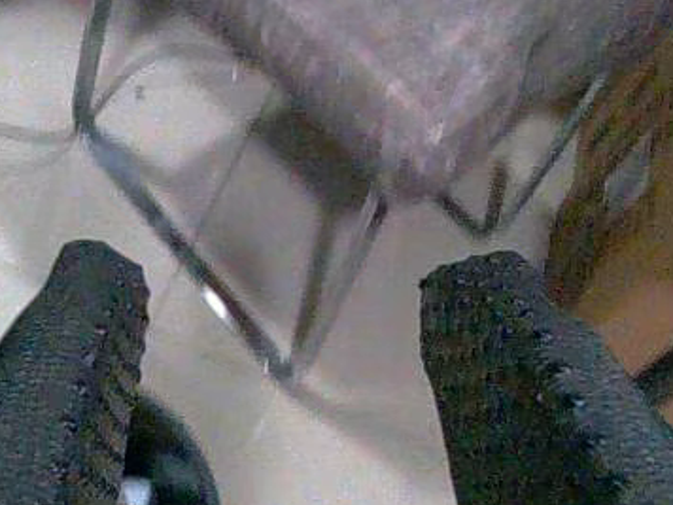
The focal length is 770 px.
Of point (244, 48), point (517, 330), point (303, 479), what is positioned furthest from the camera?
point (303, 479)

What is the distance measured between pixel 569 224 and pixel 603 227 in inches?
3.78

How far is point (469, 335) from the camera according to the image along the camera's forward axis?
0.095 meters

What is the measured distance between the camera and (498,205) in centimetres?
104.8

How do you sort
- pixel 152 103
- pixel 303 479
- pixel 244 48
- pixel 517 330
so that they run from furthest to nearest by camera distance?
1. pixel 152 103
2. pixel 303 479
3. pixel 244 48
4. pixel 517 330

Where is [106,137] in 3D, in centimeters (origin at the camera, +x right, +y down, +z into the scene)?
(-29.8, -15.0, 96.3)

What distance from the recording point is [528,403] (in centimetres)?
7.7

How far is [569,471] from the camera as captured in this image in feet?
0.229

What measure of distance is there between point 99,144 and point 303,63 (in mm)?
472

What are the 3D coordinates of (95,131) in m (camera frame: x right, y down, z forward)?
(-0.310, -0.156, 0.954)

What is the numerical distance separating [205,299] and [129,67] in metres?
0.383

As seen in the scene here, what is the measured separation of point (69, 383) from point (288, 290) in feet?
2.793

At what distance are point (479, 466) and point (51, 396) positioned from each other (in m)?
0.049

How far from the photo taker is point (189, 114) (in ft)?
3.358

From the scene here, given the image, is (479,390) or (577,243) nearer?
(479,390)

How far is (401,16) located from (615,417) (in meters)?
0.564

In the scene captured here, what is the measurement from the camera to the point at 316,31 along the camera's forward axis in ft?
1.859

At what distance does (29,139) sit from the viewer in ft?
3.080

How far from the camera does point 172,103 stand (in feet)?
3.371

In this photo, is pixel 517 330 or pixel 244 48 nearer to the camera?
pixel 517 330

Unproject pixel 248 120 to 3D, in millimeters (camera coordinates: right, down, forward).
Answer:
(-121, -182, 1041)

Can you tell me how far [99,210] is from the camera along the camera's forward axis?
90.4cm

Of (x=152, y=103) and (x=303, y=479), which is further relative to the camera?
(x=152, y=103)
